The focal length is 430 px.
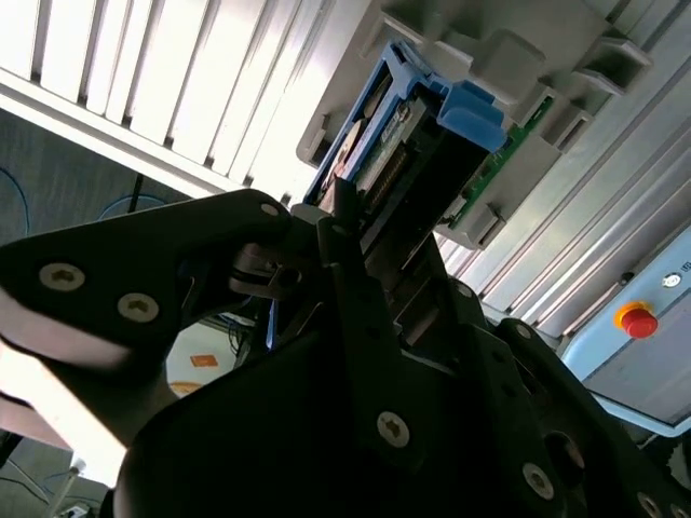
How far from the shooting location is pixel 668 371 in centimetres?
48.0

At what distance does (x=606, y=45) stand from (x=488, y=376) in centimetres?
34.0

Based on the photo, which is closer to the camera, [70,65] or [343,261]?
[343,261]

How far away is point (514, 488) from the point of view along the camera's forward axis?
6.5 centimetres

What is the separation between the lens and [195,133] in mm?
388

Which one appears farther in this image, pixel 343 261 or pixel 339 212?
pixel 339 212

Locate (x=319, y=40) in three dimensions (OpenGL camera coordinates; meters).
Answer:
(-0.020, 0.175, -0.344)

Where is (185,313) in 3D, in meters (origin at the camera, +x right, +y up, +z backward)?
(-0.035, -0.013, -0.094)

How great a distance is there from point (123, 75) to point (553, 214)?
0.414 meters

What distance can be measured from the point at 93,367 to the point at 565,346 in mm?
498

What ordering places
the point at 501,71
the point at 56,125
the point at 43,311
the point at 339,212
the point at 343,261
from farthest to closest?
the point at 56,125 → the point at 501,71 → the point at 339,212 → the point at 343,261 → the point at 43,311

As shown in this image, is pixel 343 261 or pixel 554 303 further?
pixel 554 303

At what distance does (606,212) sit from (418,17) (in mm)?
259

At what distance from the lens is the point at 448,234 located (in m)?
0.424

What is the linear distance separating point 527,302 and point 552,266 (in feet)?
0.165

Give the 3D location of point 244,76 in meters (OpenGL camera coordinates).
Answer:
(-0.084, 0.153, -0.360)

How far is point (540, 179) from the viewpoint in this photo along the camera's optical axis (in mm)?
398

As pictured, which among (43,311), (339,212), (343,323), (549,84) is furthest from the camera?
(549,84)

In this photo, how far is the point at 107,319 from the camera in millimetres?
65

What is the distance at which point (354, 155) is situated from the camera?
0.182m

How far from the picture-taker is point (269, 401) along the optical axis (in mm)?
69

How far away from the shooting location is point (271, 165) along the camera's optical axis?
403 mm

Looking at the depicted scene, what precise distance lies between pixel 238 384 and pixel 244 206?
5.0 centimetres
